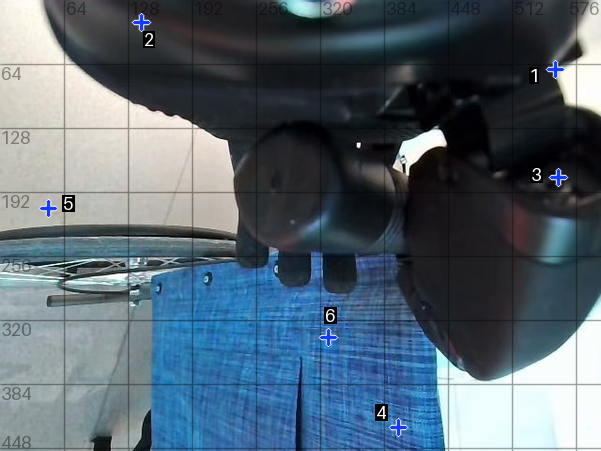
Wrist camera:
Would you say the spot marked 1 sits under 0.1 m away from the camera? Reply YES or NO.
YES.
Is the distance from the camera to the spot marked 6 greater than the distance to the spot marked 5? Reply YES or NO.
NO.
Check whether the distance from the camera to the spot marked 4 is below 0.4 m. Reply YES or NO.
YES.
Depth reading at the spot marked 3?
0.055 m.
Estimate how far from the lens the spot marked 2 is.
0.043 m.
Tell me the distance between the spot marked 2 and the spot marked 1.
0.073 m.
